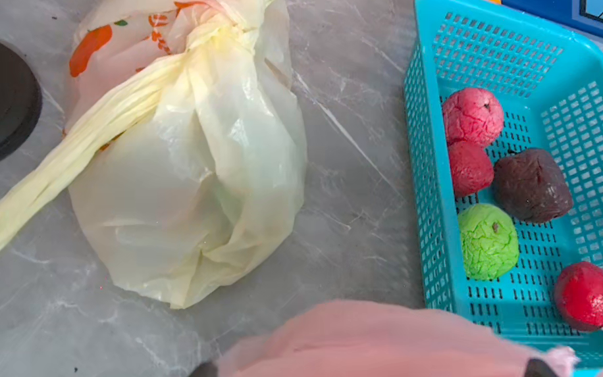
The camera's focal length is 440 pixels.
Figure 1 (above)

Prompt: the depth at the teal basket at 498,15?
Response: Around 44 centimetres.

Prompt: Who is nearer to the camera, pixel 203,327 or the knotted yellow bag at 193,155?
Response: The knotted yellow bag at 193,155.

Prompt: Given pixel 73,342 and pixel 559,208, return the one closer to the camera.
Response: Pixel 73,342.

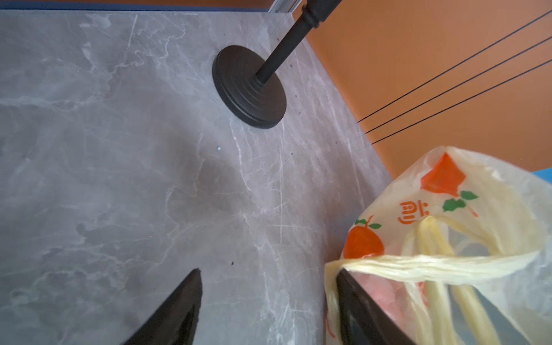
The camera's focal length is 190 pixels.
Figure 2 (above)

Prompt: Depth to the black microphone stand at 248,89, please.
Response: Around 25 centimetres.

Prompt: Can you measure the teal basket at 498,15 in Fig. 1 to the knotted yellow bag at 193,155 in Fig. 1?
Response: Around 35 centimetres.

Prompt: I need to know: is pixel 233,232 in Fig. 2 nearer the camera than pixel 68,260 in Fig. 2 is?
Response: No.

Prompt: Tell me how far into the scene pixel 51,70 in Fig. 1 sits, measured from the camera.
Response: Around 40 centimetres.

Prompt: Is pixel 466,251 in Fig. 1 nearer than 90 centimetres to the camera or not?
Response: Yes.

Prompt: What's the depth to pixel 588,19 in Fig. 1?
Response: Around 67 centimetres.

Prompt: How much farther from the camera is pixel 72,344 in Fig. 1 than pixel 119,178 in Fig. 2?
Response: 19 centimetres.

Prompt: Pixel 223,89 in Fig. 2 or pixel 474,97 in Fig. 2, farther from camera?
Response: Pixel 474,97 in Fig. 2.

